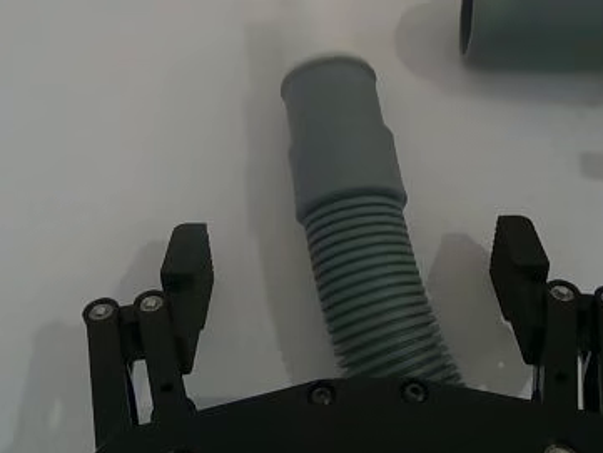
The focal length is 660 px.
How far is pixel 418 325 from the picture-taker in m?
0.14

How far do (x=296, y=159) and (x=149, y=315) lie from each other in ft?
0.14

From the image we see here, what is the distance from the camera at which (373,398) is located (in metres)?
0.10

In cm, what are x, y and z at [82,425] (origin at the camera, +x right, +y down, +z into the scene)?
(-4.1, 3.7, 12.8)

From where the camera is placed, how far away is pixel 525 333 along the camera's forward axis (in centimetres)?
13.4

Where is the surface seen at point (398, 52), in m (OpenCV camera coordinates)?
(0.025, -0.044, 0.163)

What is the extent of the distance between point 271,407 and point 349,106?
6.6cm

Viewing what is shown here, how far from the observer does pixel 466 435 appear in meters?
0.10

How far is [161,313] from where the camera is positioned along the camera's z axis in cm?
13.4

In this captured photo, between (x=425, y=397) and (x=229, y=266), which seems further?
(x=229, y=266)

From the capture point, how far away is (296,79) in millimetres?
144

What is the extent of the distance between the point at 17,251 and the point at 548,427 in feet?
0.34

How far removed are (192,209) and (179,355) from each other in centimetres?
3.1

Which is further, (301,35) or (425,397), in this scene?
(301,35)

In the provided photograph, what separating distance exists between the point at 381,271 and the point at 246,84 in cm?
5.9

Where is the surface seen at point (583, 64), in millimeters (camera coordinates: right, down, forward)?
(69, -39, 153)

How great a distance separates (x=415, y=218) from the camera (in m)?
0.15

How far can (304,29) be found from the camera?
0.15 meters

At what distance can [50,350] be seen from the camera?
0.13m

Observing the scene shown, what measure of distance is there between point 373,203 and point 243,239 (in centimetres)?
3.0

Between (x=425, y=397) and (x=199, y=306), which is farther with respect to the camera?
(x=199, y=306)
